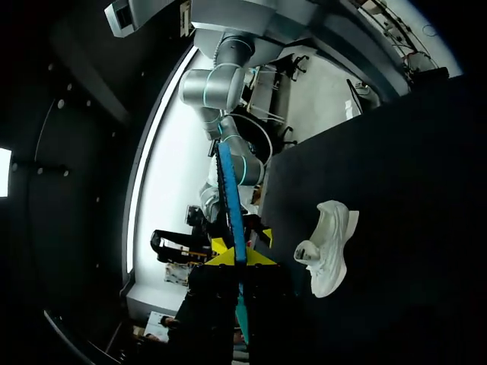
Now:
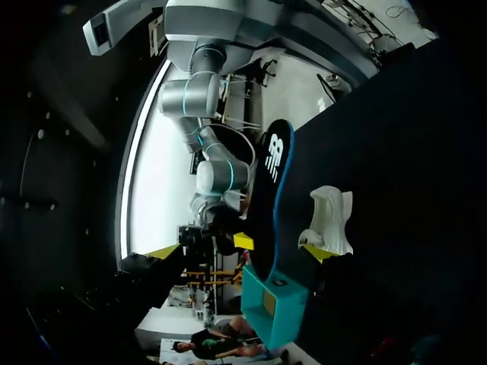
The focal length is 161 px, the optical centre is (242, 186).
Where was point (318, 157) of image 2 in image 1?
[334, 168]
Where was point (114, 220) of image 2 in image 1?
[126, 191]
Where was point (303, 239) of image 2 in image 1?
[301, 250]
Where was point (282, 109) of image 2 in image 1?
[309, 106]
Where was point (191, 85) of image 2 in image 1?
[214, 76]
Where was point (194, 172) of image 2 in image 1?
[211, 157]
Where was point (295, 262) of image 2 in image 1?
[292, 266]
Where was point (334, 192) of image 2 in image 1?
[341, 208]
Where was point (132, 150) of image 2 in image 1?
[153, 125]
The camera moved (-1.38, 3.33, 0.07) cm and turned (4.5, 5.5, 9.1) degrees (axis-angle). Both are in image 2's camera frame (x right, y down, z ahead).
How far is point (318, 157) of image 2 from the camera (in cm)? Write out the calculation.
In image 1: (334, 168)
Lens distortion: too large to triangulate
Estimated depth ≈ 52.9 cm
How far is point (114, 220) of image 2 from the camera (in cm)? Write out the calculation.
In image 1: (126, 191)
Lens distortion: too large to triangulate
Estimated depth ≈ 226.7 cm
